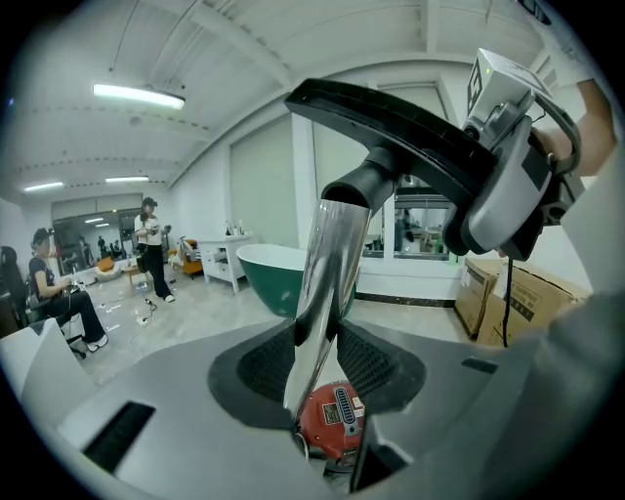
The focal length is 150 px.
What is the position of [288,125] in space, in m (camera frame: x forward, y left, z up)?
(1.790, 0.387, 1.804)

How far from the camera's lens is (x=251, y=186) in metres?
2.255

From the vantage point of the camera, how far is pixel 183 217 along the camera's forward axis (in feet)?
11.104

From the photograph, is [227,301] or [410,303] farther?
[227,301]

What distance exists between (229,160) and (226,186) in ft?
1.741

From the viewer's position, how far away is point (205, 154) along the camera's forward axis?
2532 mm

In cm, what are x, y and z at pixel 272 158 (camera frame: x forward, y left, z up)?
(199.0, 63.4, 134.8)

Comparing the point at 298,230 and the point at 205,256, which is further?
the point at 205,256

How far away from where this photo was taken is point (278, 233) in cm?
216.4

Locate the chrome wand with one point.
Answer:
(327,264)

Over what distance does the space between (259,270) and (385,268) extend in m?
1.230

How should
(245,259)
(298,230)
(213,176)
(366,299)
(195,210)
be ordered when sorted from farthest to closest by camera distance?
(195,210) > (213,176) > (298,230) > (366,299) > (245,259)

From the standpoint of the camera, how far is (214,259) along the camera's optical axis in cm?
171.0

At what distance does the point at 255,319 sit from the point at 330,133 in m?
2.309

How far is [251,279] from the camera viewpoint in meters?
1.298

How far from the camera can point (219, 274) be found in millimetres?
2015

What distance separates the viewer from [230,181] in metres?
2.468

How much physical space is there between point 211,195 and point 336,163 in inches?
101.52
